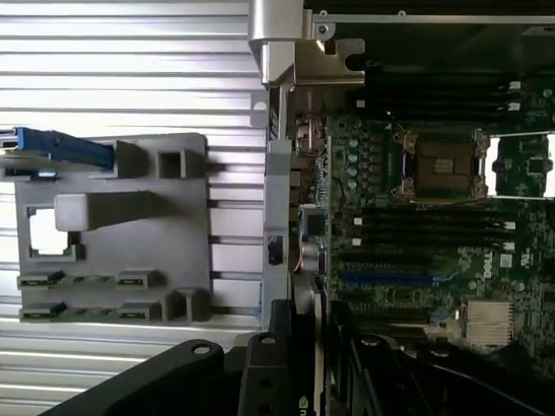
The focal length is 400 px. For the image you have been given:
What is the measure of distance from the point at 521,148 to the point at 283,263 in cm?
28.9

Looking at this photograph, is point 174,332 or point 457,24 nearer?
point 457,24

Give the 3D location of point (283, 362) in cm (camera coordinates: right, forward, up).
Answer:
(0.2, 10.0, -3.9)

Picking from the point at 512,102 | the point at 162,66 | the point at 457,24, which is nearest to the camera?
the point at 457,24

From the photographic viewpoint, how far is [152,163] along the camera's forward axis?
0.435 m

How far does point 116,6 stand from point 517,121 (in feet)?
1.446

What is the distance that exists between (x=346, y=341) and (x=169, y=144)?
1.189 feet

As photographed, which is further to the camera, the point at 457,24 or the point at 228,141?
the point at 228,141

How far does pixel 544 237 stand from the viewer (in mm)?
398

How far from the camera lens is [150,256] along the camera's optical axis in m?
0.440

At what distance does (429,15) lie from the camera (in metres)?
0.254

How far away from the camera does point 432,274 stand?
0.407 meters

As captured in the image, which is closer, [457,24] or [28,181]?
[457,24]

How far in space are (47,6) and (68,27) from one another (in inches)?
1.33

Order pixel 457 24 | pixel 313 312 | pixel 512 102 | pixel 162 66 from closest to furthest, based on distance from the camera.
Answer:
pixel 313 312 < pixel 457 24 < pixel 512 102 < pixel 162 66

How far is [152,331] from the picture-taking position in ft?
1.474

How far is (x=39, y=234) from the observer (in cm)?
43.3

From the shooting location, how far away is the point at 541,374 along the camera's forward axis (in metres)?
0.403

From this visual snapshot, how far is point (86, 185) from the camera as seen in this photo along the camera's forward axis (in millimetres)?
442

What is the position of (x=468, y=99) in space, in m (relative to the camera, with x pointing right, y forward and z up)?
(0.190, 0.395, 0.108)

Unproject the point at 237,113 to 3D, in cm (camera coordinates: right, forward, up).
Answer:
(-4.3, 43.5, 10.3)

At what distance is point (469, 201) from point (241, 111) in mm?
254

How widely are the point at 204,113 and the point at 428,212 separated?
260 millimetres
